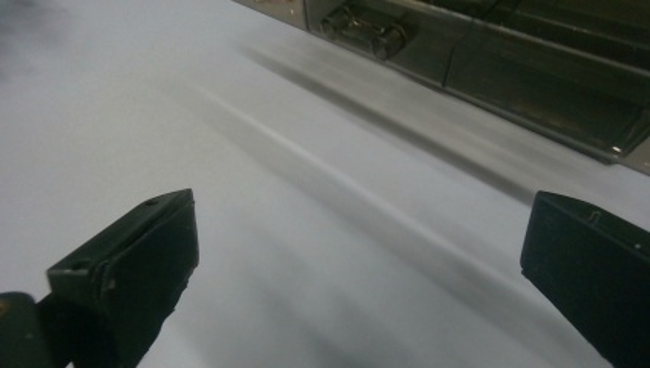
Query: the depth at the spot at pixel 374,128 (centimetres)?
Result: 21.0 centimetres
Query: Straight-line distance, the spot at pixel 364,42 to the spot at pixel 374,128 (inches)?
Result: 3.3 inches
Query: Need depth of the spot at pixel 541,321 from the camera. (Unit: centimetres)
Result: 13.8 centimetres
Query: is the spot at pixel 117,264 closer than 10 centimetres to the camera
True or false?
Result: True
